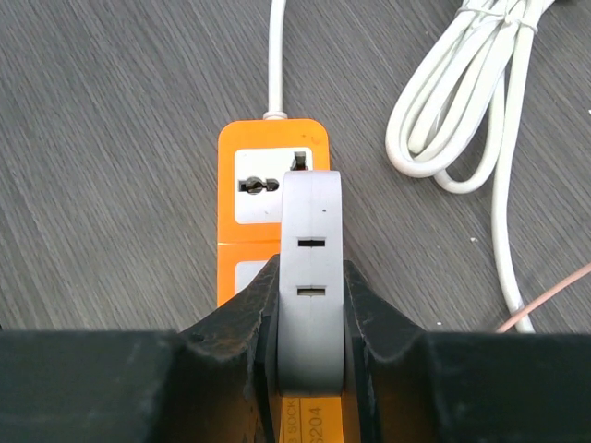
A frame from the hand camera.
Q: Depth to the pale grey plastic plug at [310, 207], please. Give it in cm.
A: 11.3 centimeters from the camera.
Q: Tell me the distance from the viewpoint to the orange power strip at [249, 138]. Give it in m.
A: It's 0.169 meters away.
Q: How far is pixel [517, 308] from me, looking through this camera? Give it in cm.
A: Around 16.8 centimeters.
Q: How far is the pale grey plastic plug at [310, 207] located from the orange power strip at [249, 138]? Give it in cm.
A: Somewhere around 6.8 centimeters.
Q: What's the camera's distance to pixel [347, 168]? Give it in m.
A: Close to 0.186 meters.
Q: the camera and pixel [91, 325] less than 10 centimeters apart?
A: no
